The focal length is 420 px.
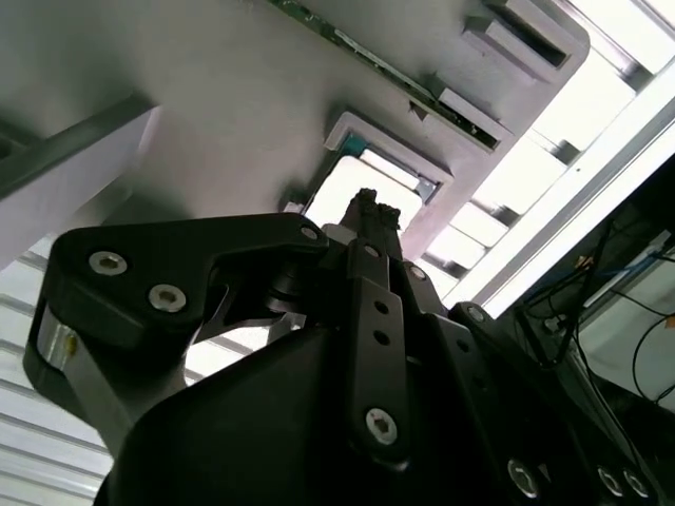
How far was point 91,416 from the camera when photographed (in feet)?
0.233

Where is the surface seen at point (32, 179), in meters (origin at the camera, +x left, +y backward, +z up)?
(0.081, -0.110, 0.019)

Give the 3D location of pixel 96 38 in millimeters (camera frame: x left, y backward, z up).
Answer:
(96, -167, 86)

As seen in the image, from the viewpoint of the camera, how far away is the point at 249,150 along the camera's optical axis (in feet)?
0.624

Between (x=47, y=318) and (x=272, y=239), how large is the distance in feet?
0.162

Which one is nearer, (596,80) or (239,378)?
(239,378)

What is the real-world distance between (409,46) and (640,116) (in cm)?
11.2

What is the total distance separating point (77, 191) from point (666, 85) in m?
0.240

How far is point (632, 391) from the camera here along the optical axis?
4.344 feet

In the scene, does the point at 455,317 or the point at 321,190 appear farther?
the point at 321,190

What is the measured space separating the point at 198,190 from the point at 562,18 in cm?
16.6

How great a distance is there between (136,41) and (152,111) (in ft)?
0.089

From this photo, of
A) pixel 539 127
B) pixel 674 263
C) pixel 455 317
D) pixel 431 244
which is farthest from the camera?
pixel 674 263

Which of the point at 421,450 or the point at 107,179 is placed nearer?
the point at 421,450

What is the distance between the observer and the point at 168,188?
201 mm

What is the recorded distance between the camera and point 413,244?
215 millimetres

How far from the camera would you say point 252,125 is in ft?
0.605

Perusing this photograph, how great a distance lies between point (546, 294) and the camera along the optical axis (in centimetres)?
117.8

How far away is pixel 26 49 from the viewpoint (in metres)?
0.169

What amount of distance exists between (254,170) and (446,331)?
13.0 centimetres

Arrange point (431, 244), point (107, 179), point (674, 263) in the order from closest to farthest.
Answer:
point (107, 179) → point (431, 244) → point (674, 263)

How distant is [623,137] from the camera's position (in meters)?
0.192

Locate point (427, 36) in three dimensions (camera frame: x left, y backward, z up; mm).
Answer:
(-36, -164, 85)
